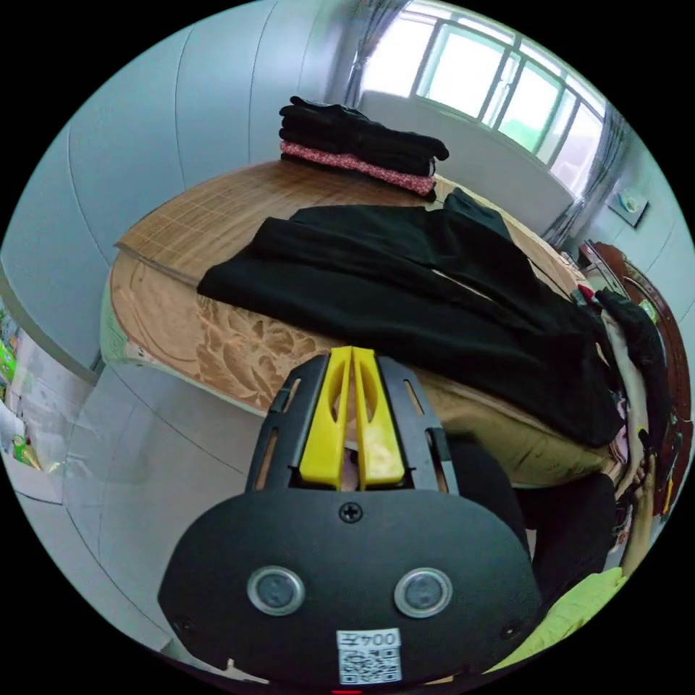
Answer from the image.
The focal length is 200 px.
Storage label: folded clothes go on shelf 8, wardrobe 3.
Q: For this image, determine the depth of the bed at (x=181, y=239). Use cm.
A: About 24.5 cm.
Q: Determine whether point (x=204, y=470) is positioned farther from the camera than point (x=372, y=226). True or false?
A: True.
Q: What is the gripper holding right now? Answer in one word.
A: Nothing
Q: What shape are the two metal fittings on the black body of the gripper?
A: Round, like discs
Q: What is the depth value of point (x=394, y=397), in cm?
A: About 8.7 cm.
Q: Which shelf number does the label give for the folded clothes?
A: Shelf 8
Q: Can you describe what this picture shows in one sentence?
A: A fisheye view of a bedroom shows a gripper in front of a bed with a dark garment spread out on it and a stack of folded clothes near the far side.
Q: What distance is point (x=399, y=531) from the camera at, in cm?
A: About 4.1 cm.
